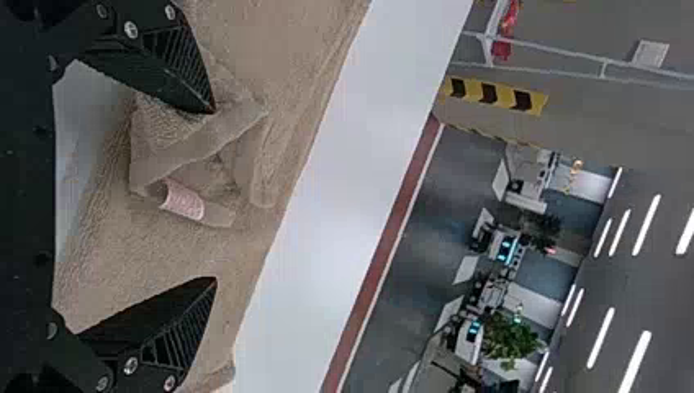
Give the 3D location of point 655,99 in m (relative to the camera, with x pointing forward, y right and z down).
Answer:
(1.657, 1.426, -0.451)

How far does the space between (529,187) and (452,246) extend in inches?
169.31

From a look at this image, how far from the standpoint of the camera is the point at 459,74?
2.117 m

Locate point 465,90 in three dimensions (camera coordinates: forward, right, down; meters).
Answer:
(2.122, 0.678, -0.623)

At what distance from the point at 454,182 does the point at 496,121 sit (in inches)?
73.42

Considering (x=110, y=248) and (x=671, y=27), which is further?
(x=671, y=27)

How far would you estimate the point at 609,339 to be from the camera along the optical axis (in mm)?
6185

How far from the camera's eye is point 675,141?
1710 millimetres

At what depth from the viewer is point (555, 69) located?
1.856 metres

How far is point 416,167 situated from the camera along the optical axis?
3030 millimetres

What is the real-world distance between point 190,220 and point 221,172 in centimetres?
4.2

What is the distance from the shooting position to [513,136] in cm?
253.0

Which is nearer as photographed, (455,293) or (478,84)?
(478,84)

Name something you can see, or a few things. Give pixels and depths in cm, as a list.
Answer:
- pale tag [182,200]: 23.3 cm
- towel [148,262]: 25.0 cm

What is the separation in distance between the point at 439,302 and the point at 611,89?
4.608 metres

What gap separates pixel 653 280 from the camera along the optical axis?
17.621ft

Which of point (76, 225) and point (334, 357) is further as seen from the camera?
point (334, 357)

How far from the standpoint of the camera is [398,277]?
11.961ft
